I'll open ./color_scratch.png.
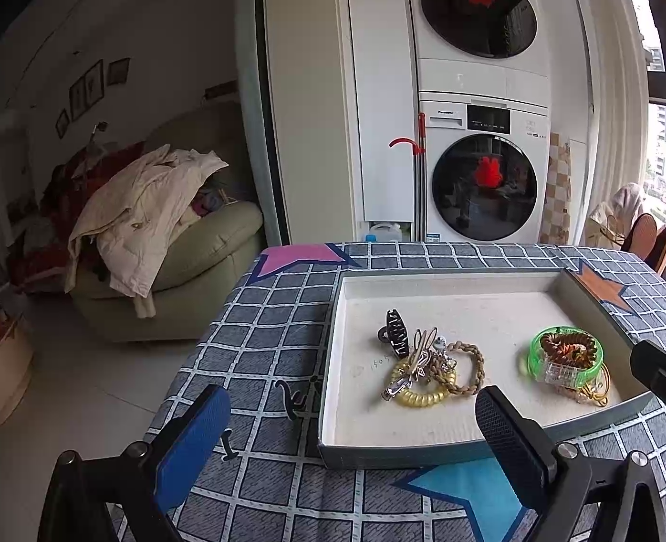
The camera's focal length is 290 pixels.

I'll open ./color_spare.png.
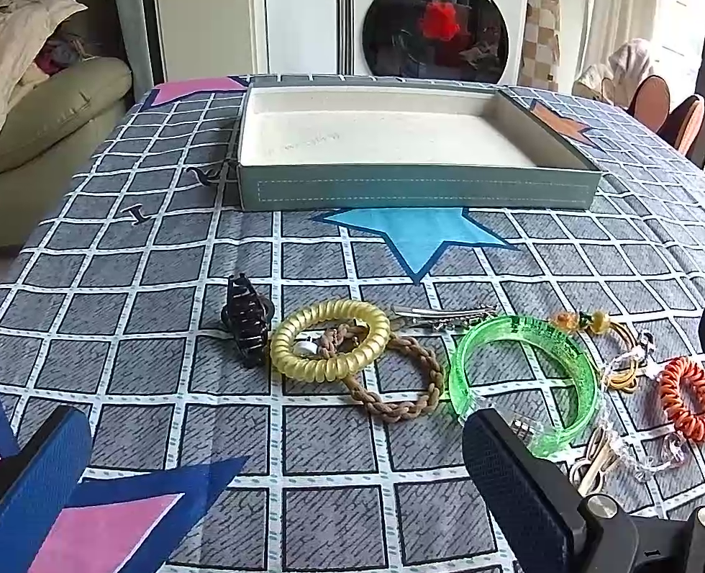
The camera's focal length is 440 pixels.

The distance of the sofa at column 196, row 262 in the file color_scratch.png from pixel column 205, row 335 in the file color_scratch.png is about 0.603 metres.
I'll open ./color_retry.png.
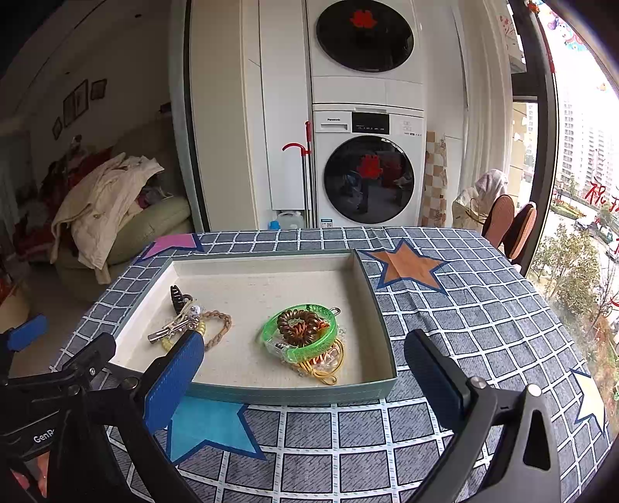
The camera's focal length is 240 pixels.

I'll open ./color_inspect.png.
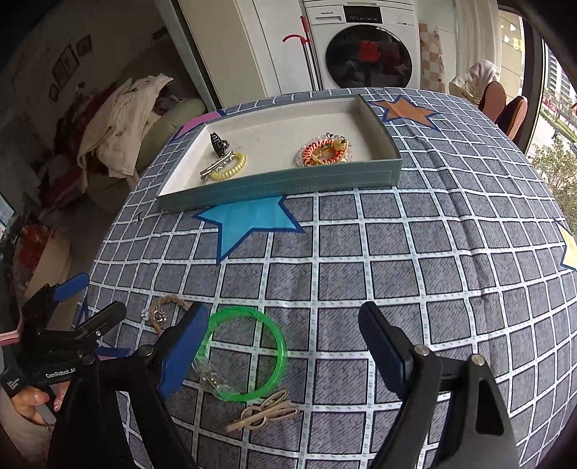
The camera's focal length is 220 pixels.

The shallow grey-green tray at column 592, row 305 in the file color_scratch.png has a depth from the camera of 0.233 metres.
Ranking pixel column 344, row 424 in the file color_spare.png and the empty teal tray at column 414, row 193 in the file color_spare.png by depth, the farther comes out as the empty teal tray at column 414, row 193 in the file color_spare.png.
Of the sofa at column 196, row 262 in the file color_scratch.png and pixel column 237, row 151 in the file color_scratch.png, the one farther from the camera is pixel column 237, row 151 in the file color_scratch.png.
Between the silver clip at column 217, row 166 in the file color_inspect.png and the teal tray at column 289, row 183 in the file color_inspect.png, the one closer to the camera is the teal tray.
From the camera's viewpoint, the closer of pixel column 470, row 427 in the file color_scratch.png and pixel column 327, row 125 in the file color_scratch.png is pixel column 470, row 427 in the file color_scratch.png.
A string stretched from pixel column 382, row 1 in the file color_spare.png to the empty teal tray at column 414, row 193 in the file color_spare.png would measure 1.197 metres.
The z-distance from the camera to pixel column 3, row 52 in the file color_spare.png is 0.708 metres.
